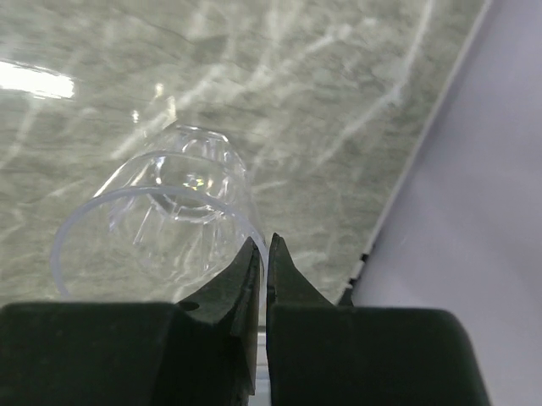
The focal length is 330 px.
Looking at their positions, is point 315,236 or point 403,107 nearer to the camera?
point 403,107

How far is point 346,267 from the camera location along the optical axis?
0.280 m

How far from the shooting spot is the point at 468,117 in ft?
0.729

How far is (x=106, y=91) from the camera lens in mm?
176

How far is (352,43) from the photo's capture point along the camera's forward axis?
0.188 metres

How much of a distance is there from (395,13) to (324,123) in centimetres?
7.2

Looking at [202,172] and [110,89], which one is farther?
[202,172]

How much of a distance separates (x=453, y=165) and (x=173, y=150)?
0.189m

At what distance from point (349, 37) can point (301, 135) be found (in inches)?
2.44

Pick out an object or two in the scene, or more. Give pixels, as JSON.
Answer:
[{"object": "single glass", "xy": [169, 211]}]

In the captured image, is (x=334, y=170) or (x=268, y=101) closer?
(x=268, y=101)

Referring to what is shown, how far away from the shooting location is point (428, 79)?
209mm

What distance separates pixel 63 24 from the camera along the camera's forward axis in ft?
0.516

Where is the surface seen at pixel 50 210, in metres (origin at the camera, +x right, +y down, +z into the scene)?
(-0.140, 0.005, 0.203)

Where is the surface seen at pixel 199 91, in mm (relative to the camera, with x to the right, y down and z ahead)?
(-44, -61, 185)

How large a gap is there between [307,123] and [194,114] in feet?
0.225

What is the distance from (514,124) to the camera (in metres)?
0.193

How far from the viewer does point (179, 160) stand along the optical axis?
0.682 ft
